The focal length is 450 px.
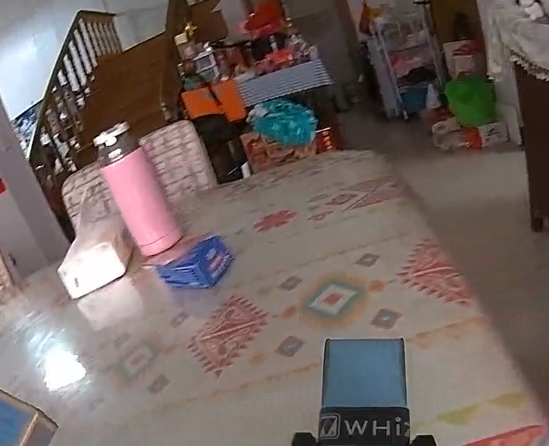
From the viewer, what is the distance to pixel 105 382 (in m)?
0.371

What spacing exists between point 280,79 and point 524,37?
1910 millimetres

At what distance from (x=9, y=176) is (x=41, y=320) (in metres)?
2.694

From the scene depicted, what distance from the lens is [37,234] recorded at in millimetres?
2892

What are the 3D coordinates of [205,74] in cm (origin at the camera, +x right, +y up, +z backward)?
(-51.6, 107.1, -303.4)

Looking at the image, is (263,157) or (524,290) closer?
(524,290)

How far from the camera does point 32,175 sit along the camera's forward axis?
3002 millimetres

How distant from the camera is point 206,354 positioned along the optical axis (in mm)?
350

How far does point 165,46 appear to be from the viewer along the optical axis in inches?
124.61

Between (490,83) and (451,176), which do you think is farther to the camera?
(490,83)

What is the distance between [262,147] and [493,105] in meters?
1.621

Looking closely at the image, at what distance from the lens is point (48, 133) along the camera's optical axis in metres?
3.583

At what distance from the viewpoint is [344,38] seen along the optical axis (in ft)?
15.462

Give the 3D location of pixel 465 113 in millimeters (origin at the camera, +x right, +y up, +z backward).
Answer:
(1275, 822, -2843)

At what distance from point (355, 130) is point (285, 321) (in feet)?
12.936

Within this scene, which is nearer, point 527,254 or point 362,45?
point 527,254

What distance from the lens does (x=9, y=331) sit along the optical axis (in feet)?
2.053
